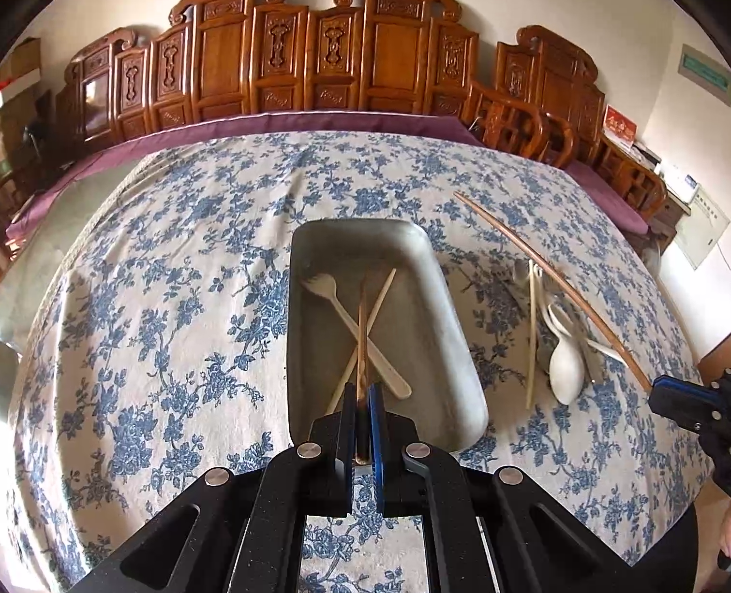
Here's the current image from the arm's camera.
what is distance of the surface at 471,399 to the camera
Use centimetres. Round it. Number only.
18
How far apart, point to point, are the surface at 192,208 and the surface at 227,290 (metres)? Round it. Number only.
0.18
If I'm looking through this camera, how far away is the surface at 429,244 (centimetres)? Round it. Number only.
26
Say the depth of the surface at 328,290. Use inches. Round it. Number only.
10
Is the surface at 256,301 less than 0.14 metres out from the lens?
No.
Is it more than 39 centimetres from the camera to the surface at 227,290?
No.
